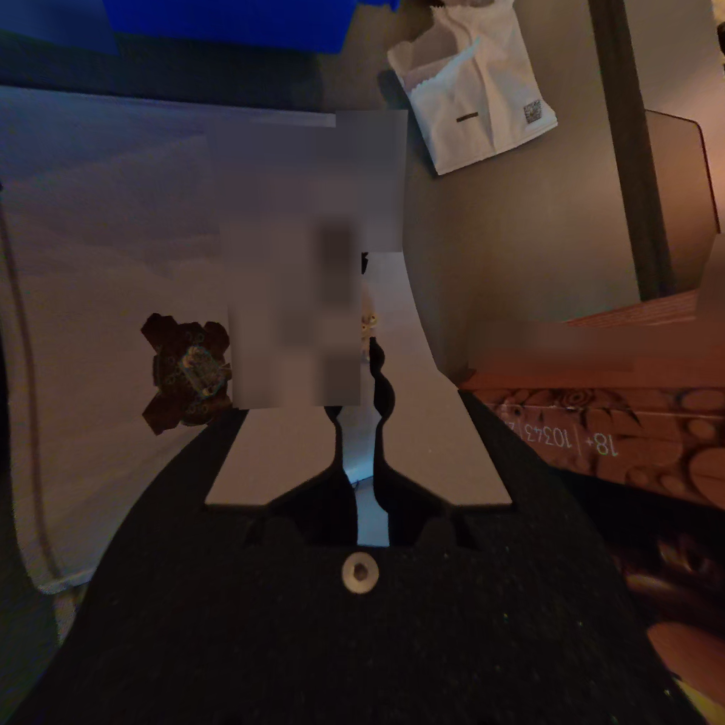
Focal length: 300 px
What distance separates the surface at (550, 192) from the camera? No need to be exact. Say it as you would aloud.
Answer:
nine inches
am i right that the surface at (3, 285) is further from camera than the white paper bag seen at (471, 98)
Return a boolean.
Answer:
false
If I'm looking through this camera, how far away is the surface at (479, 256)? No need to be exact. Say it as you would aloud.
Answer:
eight inches
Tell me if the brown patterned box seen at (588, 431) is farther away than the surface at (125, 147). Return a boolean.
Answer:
false
